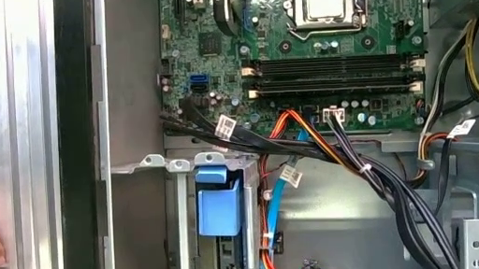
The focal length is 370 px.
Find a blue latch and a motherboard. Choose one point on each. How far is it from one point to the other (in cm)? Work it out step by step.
Blue latch: at (219, 192), depth: about 21.2 cm
Motherboard: at (292, 9), depth: about 34.4 cm
Offset across the image: about 16.2 cm
Depth offset = 34.4 - 21.2 = 13.2 cm
Straight-line distance = sqrt(offset across the image^2 + depth offset^2) = sqrt(16.2^2 + 13.2^2) = 20.9 cm
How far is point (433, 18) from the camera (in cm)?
33.2
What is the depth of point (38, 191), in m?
0.391
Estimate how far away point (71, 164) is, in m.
0.202
